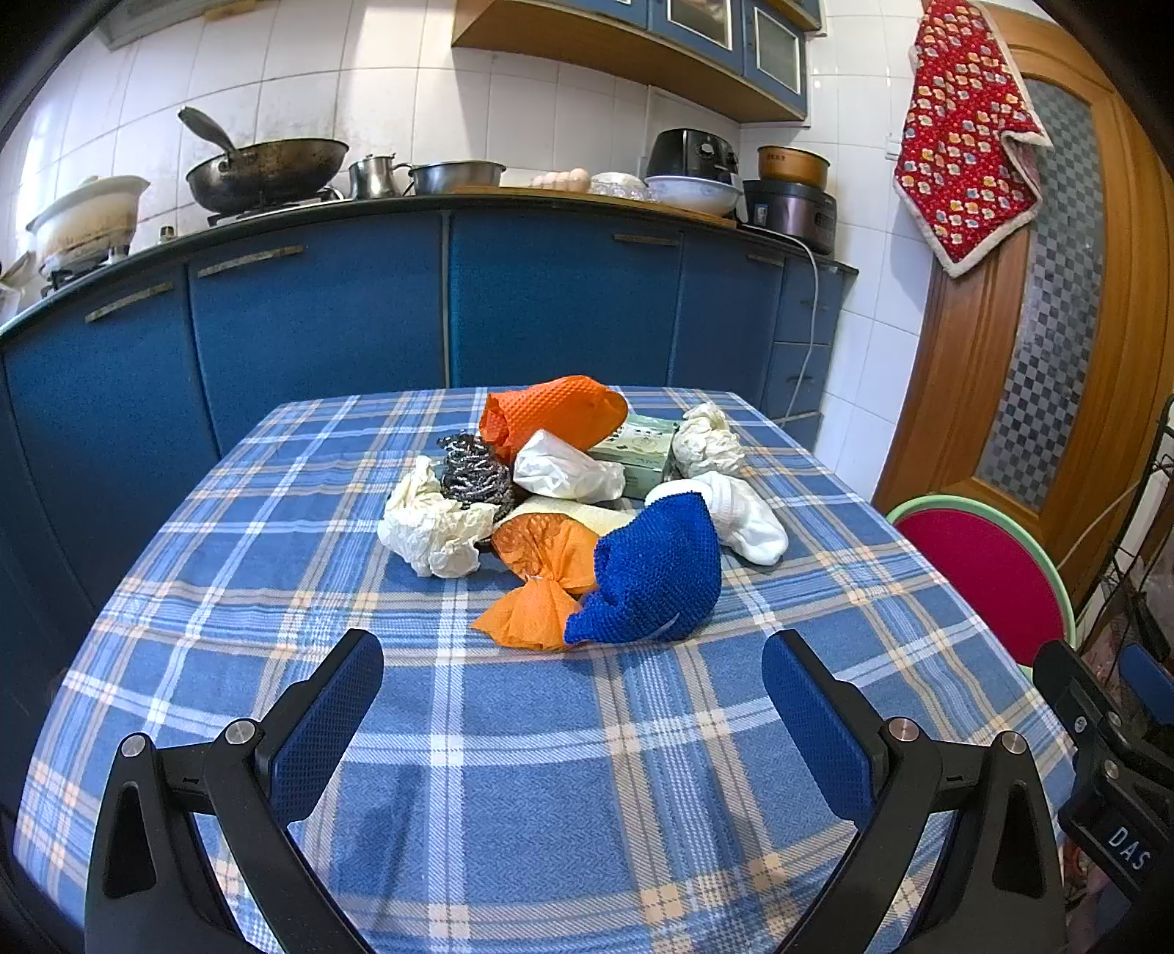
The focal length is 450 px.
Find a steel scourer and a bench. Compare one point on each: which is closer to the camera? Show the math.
Steel scourer: at (473, 470), depth ≈ 23.5 cm
Bench: at (513, 770), depth ≈ 14.2 cm
Comparison: 14.2 < 23.5
Answer: bench
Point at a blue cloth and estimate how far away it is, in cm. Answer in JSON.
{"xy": [650, 573], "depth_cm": 17.1}
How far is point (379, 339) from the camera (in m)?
0.57
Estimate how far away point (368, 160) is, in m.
0.69
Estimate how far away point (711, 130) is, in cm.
113.7
